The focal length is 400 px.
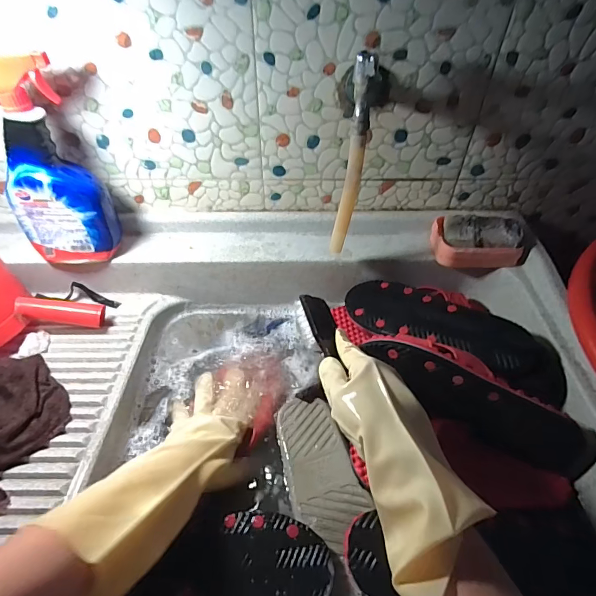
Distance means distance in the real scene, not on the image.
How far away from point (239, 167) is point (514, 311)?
0.450m

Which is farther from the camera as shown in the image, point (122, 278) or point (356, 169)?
point (122, 278)

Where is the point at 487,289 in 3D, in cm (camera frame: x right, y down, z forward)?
(29.0, -1.4, 61.2)

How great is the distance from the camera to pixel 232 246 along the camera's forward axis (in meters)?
0.628

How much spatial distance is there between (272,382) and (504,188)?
1.514 feet

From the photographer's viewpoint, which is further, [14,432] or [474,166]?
[474,166]

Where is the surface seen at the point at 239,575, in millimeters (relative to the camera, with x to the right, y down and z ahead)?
(-59, 279, 399)

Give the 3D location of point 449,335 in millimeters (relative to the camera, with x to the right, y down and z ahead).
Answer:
(194, 48, 511)

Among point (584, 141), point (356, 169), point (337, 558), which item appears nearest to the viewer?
point (337, 558)

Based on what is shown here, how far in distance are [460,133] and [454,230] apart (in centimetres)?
13.4

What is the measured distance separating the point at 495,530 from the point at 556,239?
0.517 meters

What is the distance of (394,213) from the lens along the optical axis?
2.096 ft

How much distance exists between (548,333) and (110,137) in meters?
0.643

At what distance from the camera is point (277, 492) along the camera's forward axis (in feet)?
1.561

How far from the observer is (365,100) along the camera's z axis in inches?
17.75

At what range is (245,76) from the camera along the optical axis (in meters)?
0.500

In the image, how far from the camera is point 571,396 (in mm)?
464

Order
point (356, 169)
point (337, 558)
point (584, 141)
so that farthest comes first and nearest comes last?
1. point (584, 141)
2. point (356, 169)
3. point (337, 558)

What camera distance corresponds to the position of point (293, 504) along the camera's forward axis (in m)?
0.461

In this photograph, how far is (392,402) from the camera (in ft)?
1.165

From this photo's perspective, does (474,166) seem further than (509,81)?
Yes

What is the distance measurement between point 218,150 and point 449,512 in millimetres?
514

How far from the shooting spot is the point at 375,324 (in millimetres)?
554
